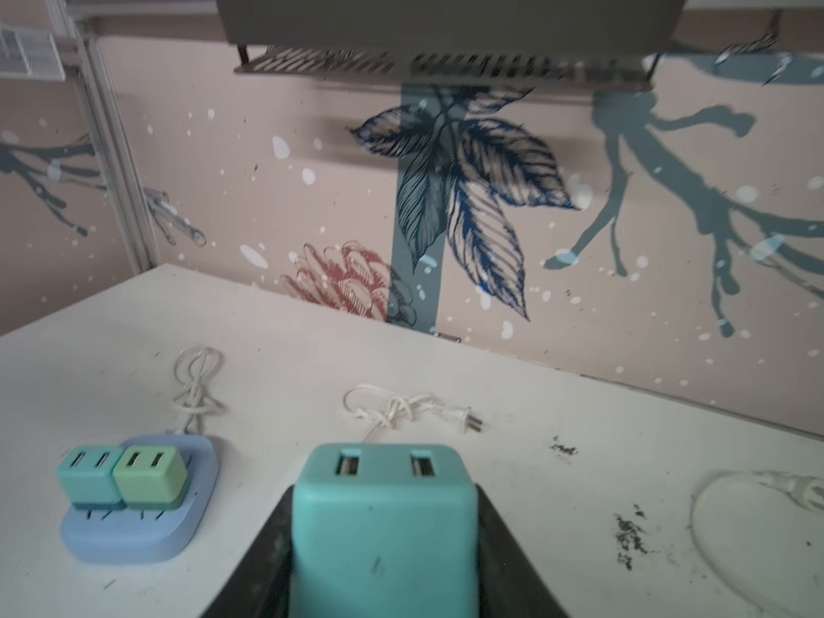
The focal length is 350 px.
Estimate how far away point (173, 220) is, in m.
0.706
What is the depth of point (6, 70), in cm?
48.8
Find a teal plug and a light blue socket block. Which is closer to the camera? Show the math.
Teal plug: pixel (85, 477), depth ≈ 26.2 cm
Light blue socket block: pixel (383, 526), depth ≈ 7.2 cm
Comparison: 7.2 < 26.2
Answer: light blue socket block
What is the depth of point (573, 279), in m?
0.488
